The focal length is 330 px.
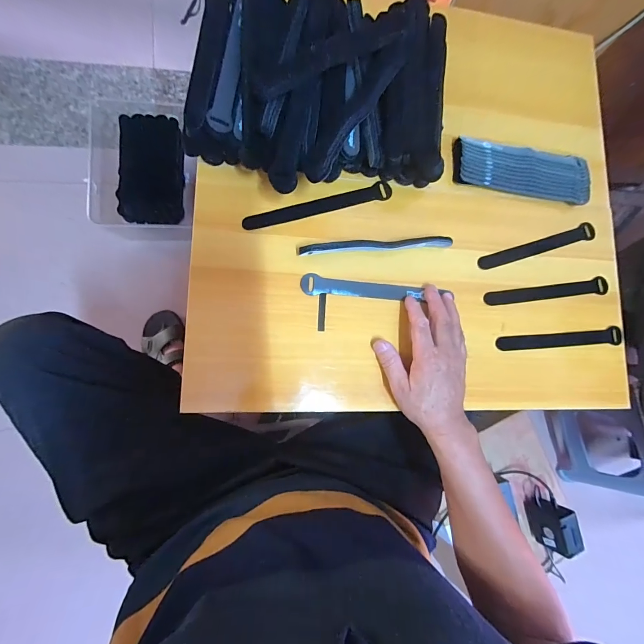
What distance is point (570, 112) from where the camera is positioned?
1.698 ft

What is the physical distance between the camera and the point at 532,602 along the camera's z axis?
0.317m

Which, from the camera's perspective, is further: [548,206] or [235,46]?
[548,206]

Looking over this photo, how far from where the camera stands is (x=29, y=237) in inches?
31.98

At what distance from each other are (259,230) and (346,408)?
0.241 meters

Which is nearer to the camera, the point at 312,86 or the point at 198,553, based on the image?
the point at 198,553

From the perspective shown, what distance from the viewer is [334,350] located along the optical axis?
40.9 cm

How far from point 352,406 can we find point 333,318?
11.0 centimetres

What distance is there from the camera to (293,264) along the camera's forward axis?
1.338 ft

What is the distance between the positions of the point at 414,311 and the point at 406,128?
8.38 inches

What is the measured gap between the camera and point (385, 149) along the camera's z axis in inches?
15.30

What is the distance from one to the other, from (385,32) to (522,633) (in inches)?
26.06

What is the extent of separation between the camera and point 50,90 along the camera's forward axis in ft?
2.830

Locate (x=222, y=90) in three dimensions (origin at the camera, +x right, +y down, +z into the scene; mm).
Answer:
(-110, -257, 368)

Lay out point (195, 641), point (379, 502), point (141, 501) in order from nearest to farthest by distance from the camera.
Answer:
point (195, 641) < point (141, 501) < point (379, 502)

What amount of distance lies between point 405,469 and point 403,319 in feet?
0.699

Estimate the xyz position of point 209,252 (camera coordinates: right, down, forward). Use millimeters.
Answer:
(-128, -79, 375)

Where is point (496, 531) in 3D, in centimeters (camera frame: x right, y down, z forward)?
(18.0, 21.5, 34.1)

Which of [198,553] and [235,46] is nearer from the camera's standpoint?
[198,553]

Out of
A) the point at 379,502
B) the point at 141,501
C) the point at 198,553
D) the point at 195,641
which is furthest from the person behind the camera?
the point at 379,502

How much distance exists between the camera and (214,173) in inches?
15.85

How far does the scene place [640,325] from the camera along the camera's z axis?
0.659m

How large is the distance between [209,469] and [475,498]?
30.3 centimetres
